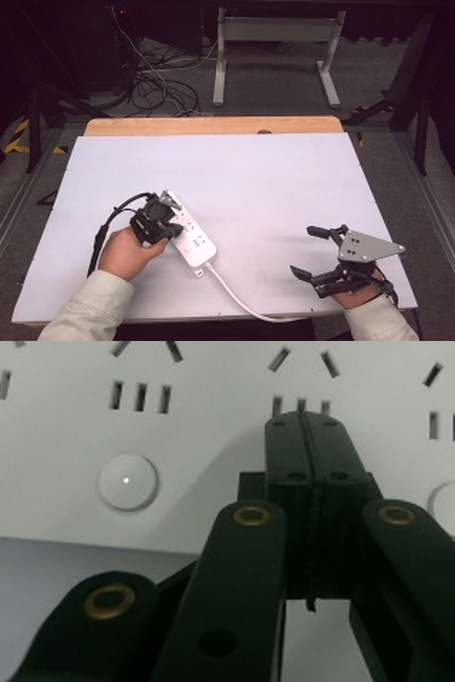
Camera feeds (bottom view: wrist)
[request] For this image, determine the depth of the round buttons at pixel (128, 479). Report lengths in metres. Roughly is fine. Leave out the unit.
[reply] 0.11
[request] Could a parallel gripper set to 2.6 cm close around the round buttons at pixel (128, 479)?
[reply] Yes
